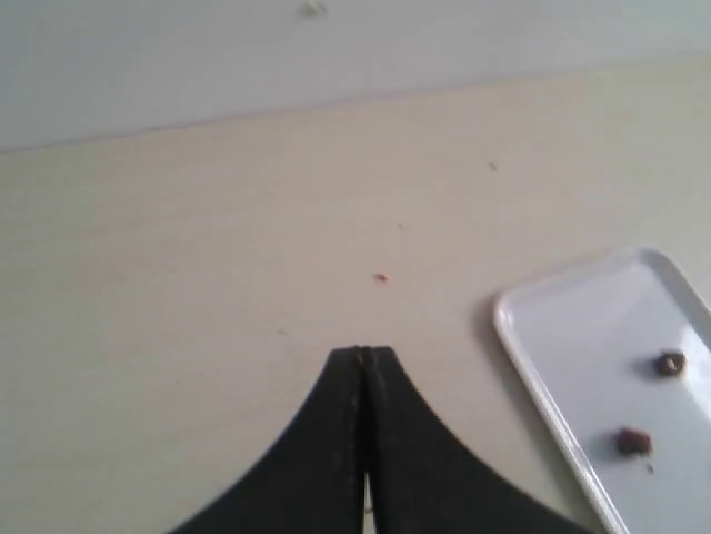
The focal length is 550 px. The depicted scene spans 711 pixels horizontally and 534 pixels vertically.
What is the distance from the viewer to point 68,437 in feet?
1.248

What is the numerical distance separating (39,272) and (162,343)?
0.115m

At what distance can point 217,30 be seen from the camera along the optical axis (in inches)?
16.92

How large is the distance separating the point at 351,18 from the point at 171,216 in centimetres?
22.6

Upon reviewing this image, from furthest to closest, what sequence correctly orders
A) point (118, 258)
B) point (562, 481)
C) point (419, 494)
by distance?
point (118, 258)
point (562, 481)
point (419, 494)

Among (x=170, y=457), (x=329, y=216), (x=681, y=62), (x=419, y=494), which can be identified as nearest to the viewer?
(x=419, y=494)

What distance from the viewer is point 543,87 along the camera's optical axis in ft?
1.992

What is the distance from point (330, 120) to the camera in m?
0.546

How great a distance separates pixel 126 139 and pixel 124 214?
0.263ft

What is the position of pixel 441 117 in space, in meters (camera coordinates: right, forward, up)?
(0.091, 0.567, 0.129)

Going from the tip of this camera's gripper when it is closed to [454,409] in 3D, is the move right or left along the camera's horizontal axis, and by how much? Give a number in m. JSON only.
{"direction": "right", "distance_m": 0.077}

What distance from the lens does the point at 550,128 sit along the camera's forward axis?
1.901ft

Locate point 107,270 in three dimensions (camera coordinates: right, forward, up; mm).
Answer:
(-197, 441, -23)

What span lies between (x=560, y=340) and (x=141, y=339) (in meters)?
0.340

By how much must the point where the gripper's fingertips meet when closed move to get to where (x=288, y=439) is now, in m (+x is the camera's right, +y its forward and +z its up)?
(-0.011, -0.039, 0.003)

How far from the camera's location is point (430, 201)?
1.687ft

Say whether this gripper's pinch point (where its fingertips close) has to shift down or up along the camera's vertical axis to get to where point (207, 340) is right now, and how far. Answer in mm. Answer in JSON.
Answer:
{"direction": "down", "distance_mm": 45}

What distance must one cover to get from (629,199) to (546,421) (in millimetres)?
249

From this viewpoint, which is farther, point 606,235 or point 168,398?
point 606,235

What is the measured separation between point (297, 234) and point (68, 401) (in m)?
0.213

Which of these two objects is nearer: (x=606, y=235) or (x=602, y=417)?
(x=602, y=417)

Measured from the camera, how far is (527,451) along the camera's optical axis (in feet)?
1.376

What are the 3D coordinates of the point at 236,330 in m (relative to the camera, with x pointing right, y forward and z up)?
(-0.092, 0.431, -0.070)

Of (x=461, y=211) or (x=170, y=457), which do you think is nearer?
(x=170, y=457)

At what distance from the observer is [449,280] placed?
0.478 meters

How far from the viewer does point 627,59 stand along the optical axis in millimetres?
627

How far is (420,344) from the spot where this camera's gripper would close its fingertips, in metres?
0.336
